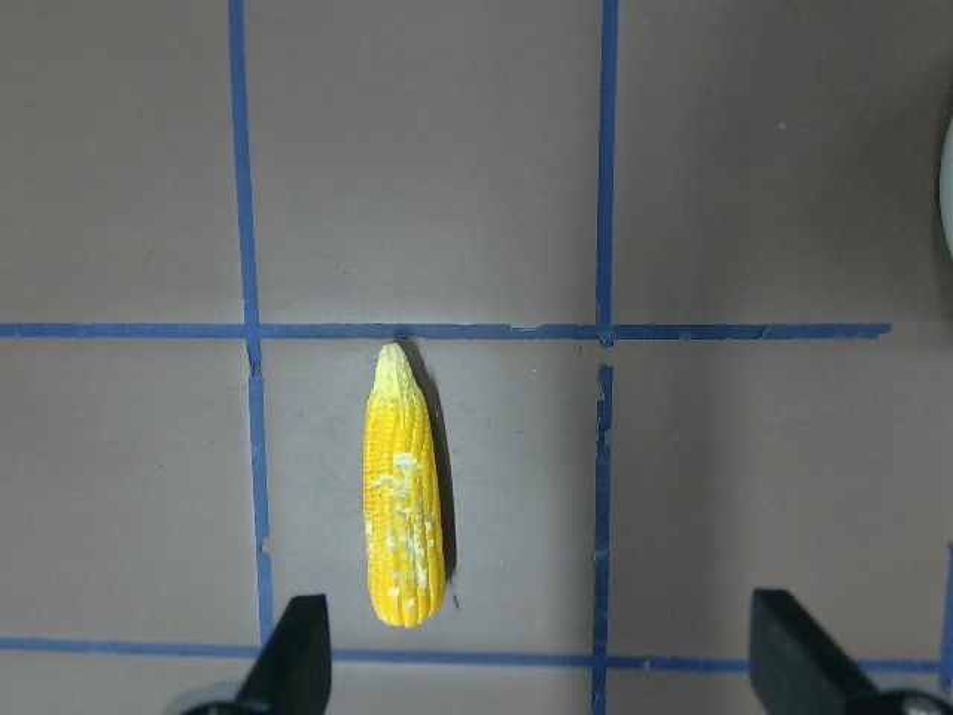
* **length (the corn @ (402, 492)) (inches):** 7.0
